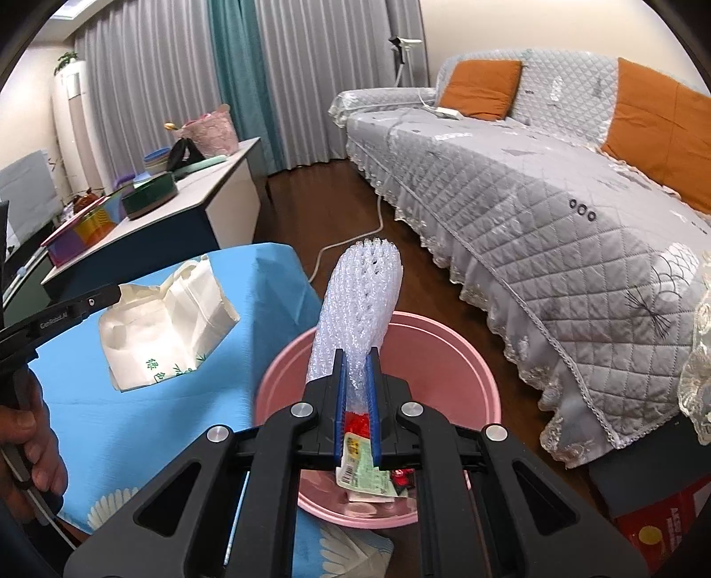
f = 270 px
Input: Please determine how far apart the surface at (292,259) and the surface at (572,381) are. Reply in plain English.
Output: A straight line from the surface at (292,259) to the surface at (572,381) would be 22.3 inches long.
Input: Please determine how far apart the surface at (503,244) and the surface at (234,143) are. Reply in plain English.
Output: A straight line from the surface at (503,244) to the surface at (234,143) would be 37.7 inches long.
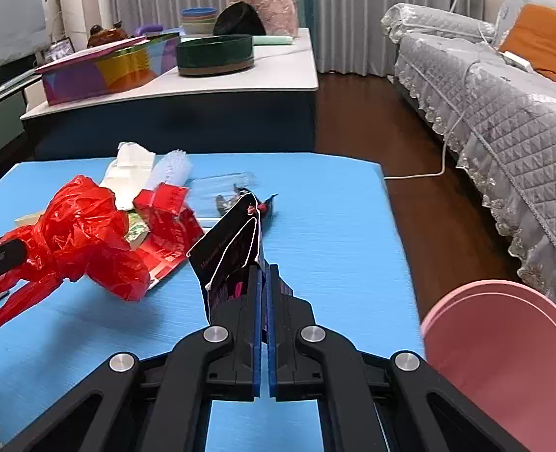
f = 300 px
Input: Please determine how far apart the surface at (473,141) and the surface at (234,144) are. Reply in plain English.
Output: A straight line from the surface at (473,141) to the surface at (234,144) would be 29.0 inches long.
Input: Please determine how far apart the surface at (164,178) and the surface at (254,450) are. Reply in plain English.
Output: A straight line from the surface at (164,178) to the surface at (254,450) would be 11.2 inches long.
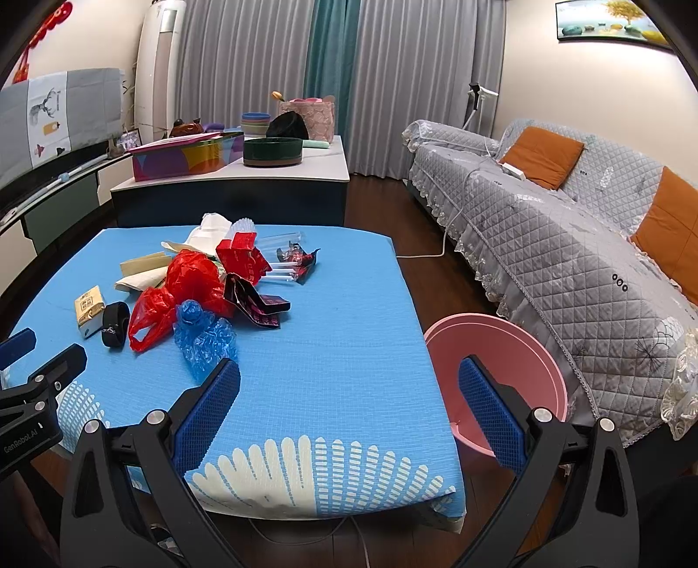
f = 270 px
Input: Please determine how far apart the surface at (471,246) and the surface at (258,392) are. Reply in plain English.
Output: A straight line from the surface at (471,246) to the surface at (258,392) would be 36.4 inches long.
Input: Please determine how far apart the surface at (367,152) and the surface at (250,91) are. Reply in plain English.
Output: A straight line from the surface at (367,152) to the surface at (250,91) would be 45.3 inches long.
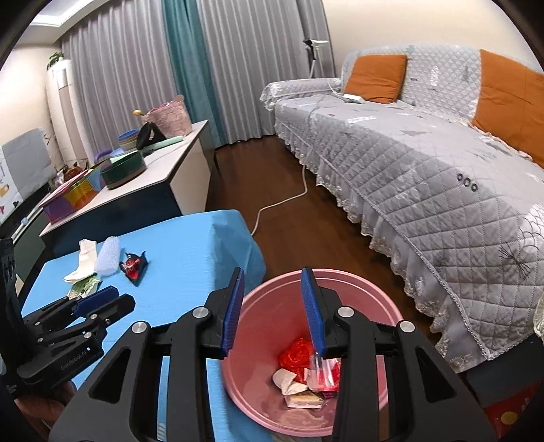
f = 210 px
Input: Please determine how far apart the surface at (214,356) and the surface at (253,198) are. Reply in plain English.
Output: A straight line from the surface at (214,356) to the surface at (253,198) would be 42.1 inches long.
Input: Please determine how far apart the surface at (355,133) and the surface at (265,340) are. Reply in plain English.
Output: A straight line from the surface at (355,133) to the surface at (265,340) would be 22.8 inches long.
